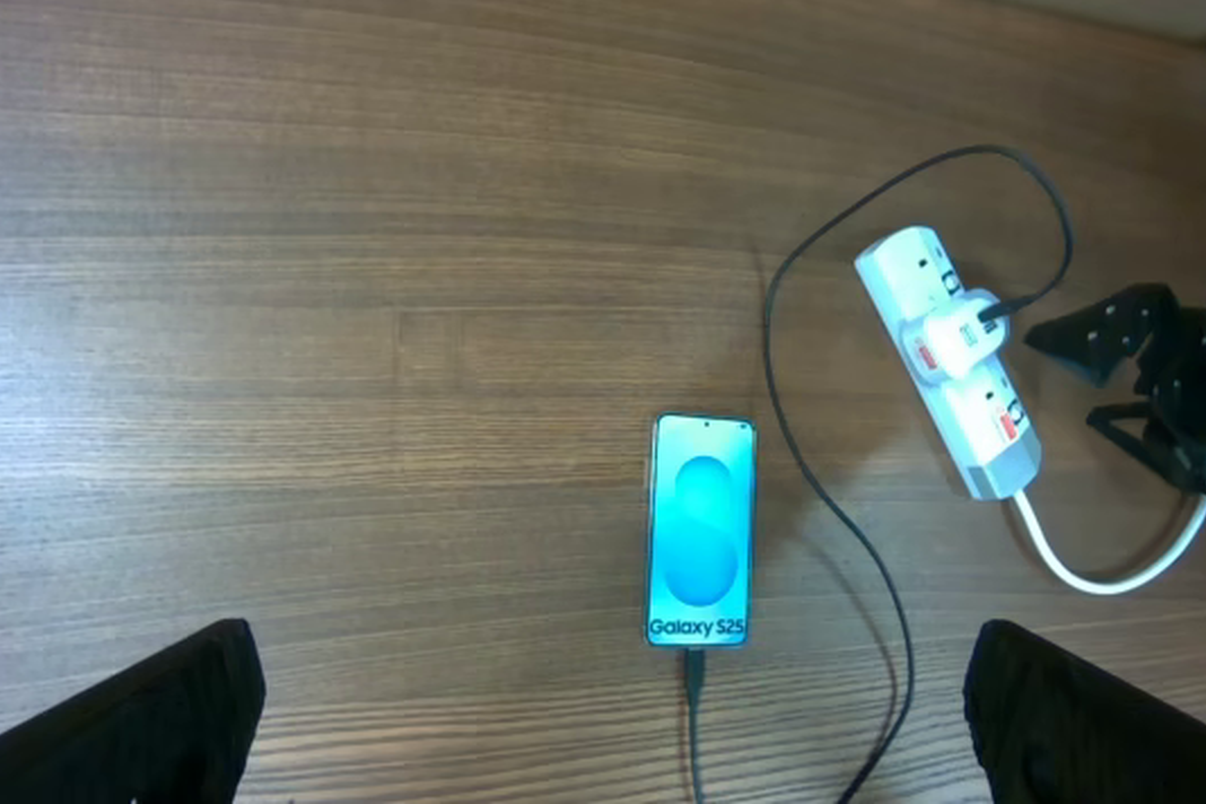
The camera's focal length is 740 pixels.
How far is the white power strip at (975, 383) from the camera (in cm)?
54.0
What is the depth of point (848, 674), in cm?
49.9
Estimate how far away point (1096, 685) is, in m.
0.073
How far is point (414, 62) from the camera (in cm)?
45.6
